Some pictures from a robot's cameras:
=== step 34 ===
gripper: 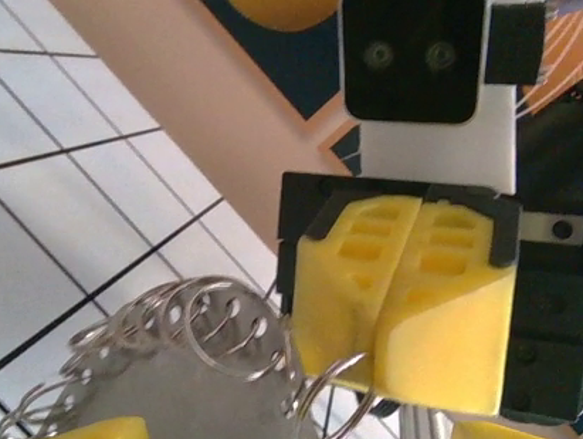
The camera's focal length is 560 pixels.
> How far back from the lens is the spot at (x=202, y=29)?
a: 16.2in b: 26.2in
b
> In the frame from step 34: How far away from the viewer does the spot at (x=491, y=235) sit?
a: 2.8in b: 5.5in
b
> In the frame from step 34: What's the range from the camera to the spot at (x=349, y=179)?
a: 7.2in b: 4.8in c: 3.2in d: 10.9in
a
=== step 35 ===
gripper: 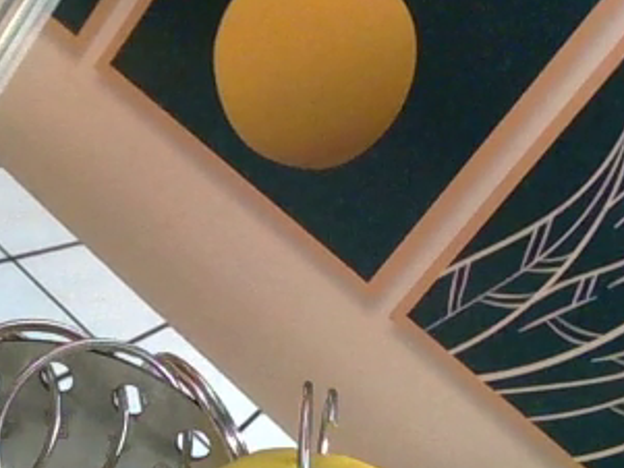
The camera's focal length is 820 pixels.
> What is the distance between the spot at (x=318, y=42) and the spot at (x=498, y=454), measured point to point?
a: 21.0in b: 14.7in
b
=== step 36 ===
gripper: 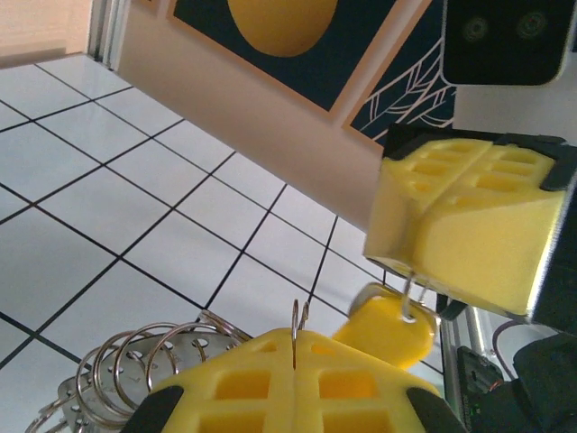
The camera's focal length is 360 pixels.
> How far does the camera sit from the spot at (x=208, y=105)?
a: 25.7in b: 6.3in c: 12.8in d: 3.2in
a
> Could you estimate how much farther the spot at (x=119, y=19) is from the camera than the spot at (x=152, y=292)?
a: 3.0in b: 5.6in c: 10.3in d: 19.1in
c
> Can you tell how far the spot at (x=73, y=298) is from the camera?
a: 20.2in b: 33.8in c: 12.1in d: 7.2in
c
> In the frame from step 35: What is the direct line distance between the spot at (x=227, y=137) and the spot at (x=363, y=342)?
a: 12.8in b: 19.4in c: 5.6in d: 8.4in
d
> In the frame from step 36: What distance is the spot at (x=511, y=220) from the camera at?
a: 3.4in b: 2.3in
a
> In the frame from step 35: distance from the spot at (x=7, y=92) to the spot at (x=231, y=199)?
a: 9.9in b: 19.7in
a
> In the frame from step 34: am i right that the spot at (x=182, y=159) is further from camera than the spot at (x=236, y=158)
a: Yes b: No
b
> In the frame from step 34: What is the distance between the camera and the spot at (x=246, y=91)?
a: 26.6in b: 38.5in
a
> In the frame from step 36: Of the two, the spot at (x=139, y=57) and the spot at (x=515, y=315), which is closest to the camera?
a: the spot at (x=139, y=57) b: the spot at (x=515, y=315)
b
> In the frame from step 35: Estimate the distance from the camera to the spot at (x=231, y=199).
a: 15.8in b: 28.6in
b
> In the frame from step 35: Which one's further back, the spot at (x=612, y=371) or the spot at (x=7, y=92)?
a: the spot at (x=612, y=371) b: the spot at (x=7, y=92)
b
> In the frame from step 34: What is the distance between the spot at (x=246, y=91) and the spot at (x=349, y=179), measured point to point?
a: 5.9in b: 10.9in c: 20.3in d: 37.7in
c
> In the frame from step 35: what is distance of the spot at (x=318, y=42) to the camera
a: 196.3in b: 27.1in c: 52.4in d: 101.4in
b
